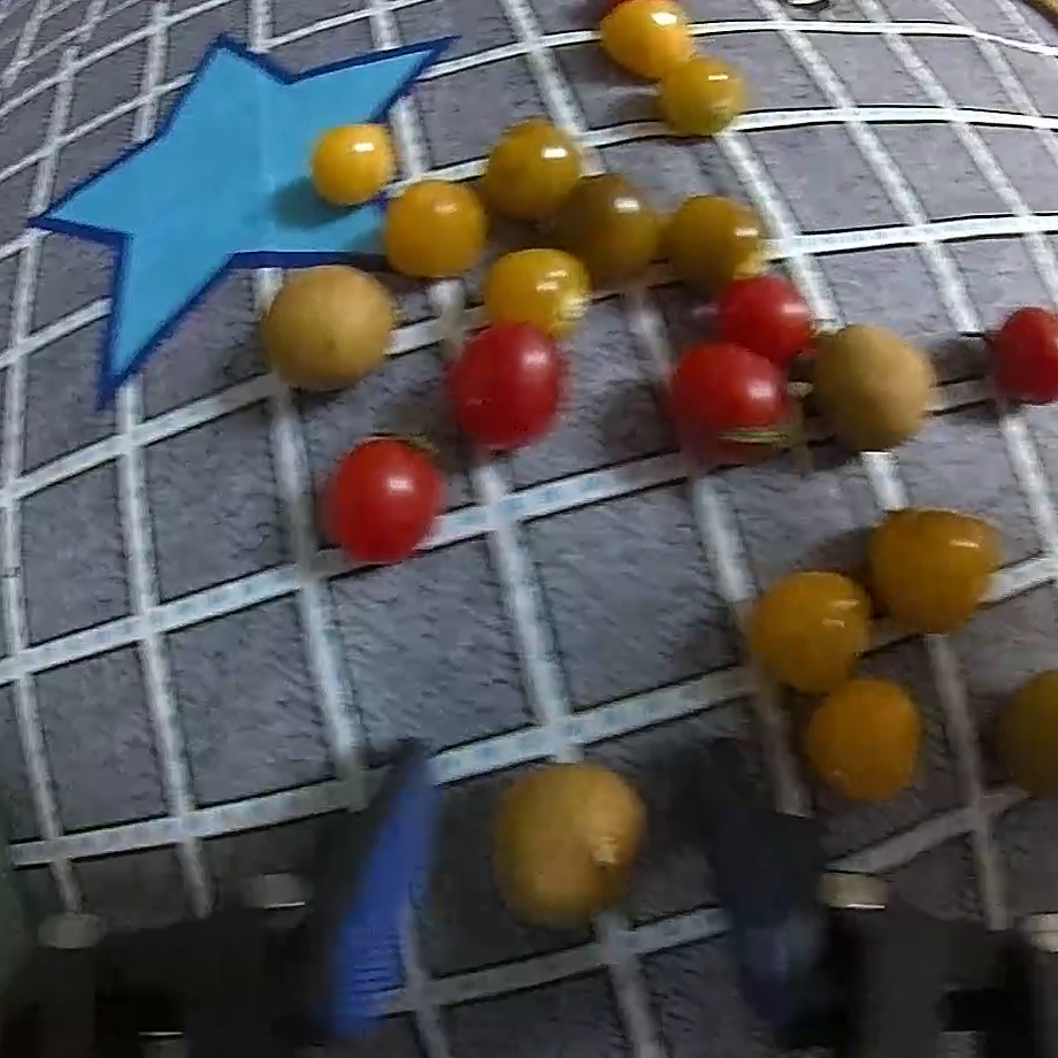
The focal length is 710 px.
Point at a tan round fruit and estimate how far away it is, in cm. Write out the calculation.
Pixel: (568, 844)
Edges: (492, 845), (641, 845)
Span in pixels = 641 − 492 = 149 px
Real span ≈ 2.3 cm
Distance = focal length × real span ÷ span in pixels = 710 × 2.3 ÷ 149 = 11.0 cm
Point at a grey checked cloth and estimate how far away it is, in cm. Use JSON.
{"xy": [207, 660], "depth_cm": 12.9}
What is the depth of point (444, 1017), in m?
0.116
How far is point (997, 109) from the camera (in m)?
0.155
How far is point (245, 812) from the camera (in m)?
0.123
